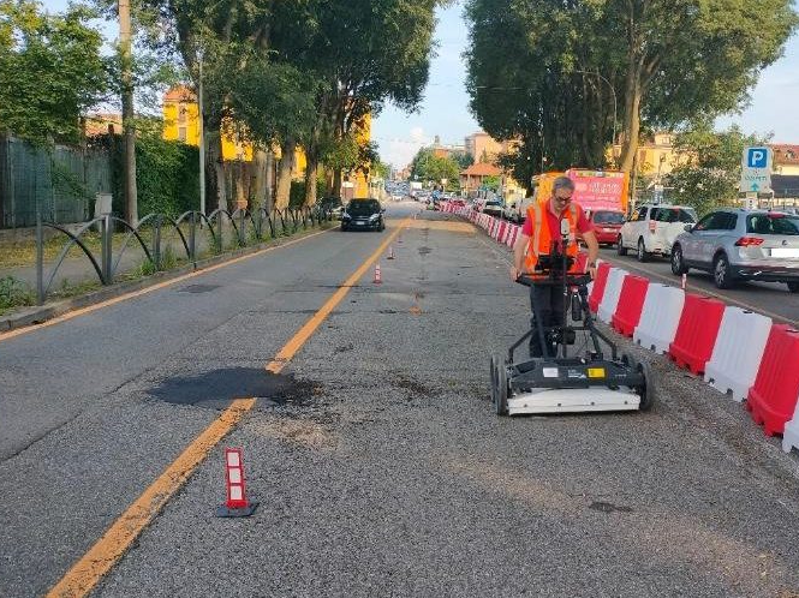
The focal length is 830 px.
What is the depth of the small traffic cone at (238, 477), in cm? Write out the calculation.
Edge pixels: (240, 447), (232, 517)
Actual size ≈ 35.1 cm
Apparent size = √((240 - 232)² + (517 - 447)²) = 70 px
Depth = focal length × actual size / apparent size = 830 × 35.1 / 70 = 416.2 cm
